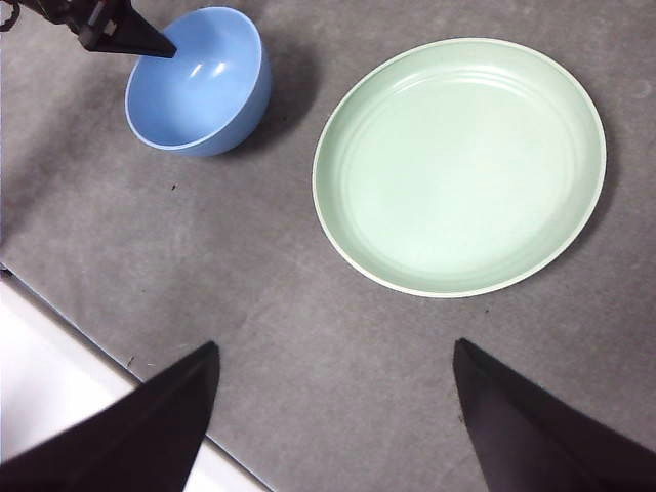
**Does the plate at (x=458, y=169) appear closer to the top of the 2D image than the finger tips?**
yes

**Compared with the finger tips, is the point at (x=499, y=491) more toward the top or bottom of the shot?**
bottom

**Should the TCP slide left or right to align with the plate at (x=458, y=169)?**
right

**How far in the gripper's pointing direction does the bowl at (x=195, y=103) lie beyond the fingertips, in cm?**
about 35.8 centimeters

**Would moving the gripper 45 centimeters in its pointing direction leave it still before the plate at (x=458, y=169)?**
no

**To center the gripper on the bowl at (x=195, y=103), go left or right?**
left

